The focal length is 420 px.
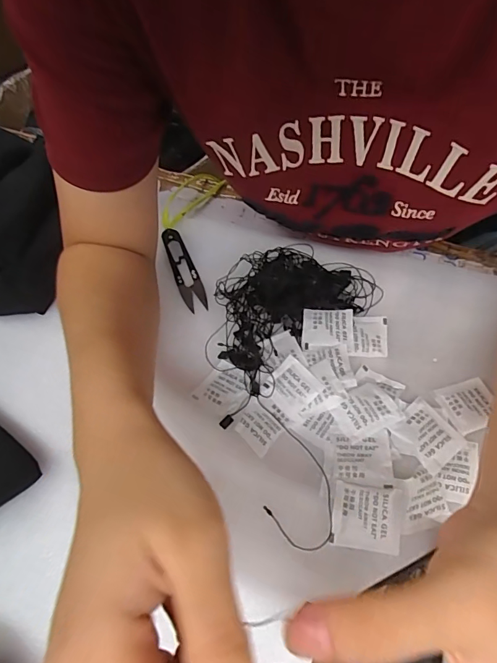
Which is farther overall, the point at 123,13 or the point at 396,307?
the point at 396,307

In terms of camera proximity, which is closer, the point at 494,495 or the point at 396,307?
the point at 494,495

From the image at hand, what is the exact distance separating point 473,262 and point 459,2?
10.15 inches

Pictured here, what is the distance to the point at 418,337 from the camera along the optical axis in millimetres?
352

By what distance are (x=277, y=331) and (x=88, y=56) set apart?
230 mm

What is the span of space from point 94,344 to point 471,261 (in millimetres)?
352

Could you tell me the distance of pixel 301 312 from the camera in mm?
361

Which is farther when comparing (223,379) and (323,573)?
(223,379)

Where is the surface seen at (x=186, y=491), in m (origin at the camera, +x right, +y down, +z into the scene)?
(-0.022, 0.057, 0.149)

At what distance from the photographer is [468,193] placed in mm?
248

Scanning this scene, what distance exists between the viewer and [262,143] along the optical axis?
0.849 feet

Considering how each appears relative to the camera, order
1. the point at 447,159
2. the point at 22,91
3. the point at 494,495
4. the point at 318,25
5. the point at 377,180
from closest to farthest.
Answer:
the point at 494,495
the point at 318,25
the point at 447,159
the point at 377,180
the point at 22,91

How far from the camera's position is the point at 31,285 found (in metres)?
0.374

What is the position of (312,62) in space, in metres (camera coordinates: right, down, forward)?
(0.035, -0.145, 0.228)

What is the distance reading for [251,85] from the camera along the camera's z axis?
23.8 cm

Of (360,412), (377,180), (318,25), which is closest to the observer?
(318,25)

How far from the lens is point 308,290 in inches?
14.37

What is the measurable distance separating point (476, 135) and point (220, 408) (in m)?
0.238

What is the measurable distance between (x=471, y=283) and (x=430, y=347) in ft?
0.299

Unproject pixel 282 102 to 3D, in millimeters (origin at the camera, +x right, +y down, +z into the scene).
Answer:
(20, -133, 246)

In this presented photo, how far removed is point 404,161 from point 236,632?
253 millimetres

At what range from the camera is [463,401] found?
311mm

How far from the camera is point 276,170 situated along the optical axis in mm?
274
